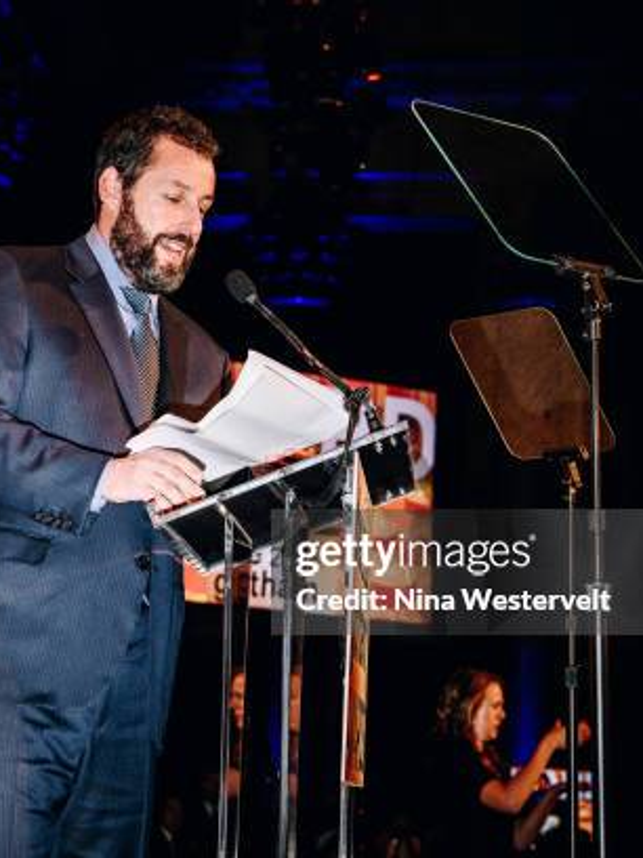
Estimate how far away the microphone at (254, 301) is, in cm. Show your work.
Edges: (229, 271), (344, 395)
True size across the line of sight ≈ 23.9 cm
Size in pixels = √((344 − 229)² + (395 − 271)²) = 169 px
Focal length ≈ 1500 px
Depth = focal length × true size / size in pixels = 1500 × 23.9 / 169 = 212.1 cm
